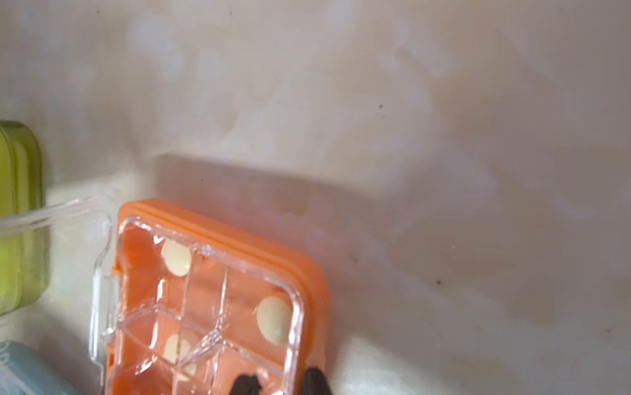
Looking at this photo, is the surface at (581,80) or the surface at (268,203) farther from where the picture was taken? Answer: the surface at (268,203)
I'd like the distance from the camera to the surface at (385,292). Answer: about 113 millimeters
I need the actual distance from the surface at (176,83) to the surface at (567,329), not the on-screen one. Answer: about 121 millimeters
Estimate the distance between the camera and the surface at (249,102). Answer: about 122 millimeters
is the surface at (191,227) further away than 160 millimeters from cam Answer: no
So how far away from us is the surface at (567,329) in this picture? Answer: about 98 millimeters
